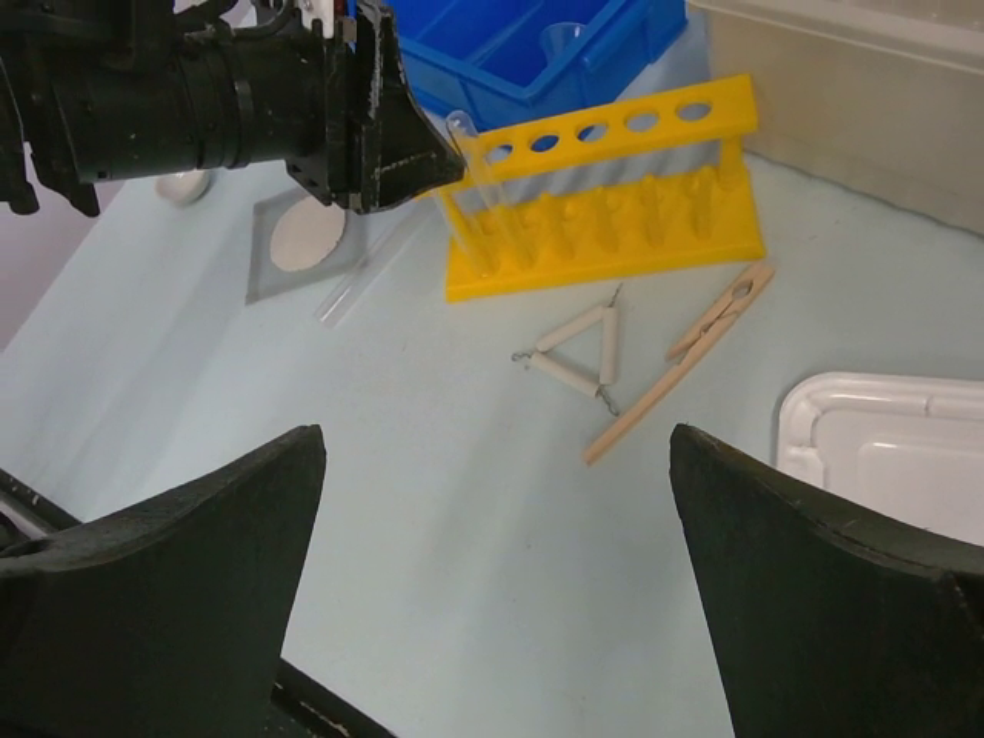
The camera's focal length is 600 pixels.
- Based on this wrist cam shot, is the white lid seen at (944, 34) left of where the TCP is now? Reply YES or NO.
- NO
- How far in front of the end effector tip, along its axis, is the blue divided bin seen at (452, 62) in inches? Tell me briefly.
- 16 inches more.
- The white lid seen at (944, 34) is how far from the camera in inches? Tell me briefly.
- Looks like 11 inches.
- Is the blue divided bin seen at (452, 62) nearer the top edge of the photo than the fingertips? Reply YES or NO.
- YES.
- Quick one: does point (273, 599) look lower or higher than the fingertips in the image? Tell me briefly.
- In the image, point (273, 599) appears lower than the fingertips.
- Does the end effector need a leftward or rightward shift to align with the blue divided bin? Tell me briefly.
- I'm going with left.
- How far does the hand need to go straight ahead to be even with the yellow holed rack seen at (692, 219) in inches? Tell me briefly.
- 11 inches along the approach axis.
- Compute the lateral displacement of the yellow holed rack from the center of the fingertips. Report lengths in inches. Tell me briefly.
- Probably 5 inches right.
